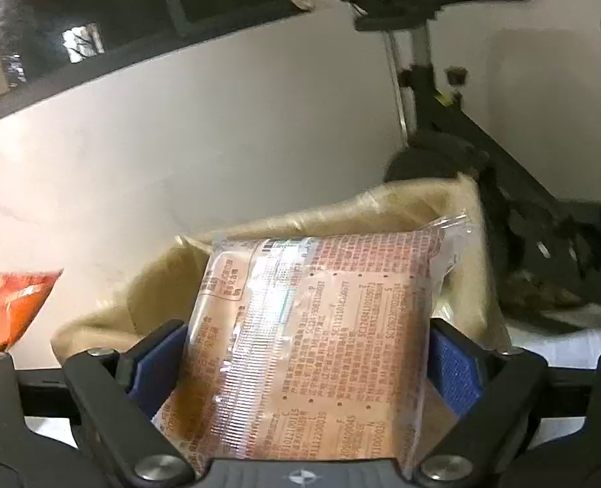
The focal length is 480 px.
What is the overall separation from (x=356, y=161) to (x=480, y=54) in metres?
0.511

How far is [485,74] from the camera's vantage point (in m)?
1.274

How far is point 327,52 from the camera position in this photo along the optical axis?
1.429 m

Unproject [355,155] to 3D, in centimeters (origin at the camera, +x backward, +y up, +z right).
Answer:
(-151.7, 27.7, 17.3)

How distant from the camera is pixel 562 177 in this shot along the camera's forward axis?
120.4cm

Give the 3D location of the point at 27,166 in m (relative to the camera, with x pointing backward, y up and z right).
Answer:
(-1.067, 0.180, -0.675)

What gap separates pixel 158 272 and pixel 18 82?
3.523 ft

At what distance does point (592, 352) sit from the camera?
0.433m

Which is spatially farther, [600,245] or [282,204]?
[282,204]

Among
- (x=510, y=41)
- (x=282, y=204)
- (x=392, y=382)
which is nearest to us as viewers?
(x=392, y=382)

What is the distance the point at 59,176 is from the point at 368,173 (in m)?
0.929

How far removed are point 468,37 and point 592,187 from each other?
1.795 feet

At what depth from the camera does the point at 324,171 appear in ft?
4.839

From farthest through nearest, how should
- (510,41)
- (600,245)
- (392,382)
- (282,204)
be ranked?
1. (282,204)
2. (510,41)
3. (600,245)
4. (392,382)

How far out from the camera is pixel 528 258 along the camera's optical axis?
0.871m

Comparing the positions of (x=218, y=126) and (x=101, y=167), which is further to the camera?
(x=218, y=126)

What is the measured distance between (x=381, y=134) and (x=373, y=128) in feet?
0.128

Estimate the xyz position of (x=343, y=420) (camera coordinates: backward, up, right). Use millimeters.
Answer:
(-109, -41, 10)

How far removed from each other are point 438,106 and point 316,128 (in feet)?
1.392

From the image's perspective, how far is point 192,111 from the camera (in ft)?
4.121

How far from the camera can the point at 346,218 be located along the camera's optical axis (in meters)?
0.406

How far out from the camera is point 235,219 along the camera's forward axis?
1363mm

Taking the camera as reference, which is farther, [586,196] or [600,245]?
[586,196]
